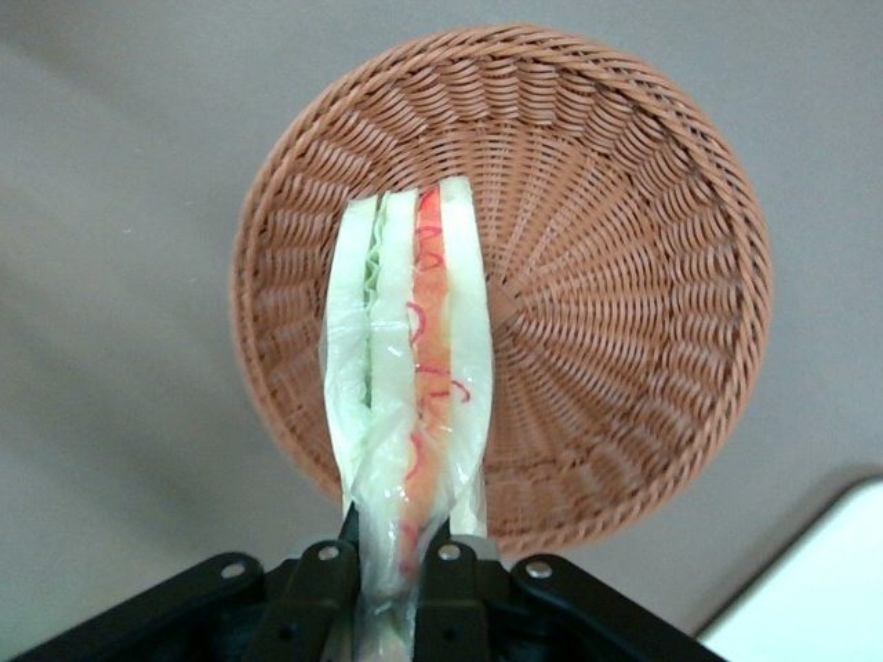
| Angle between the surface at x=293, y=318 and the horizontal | 56 deg |
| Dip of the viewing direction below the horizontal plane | 76 deg |
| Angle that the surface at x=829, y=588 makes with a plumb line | 89 deg |
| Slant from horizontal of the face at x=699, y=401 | 65 deg |
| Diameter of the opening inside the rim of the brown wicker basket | 270 millimeters |
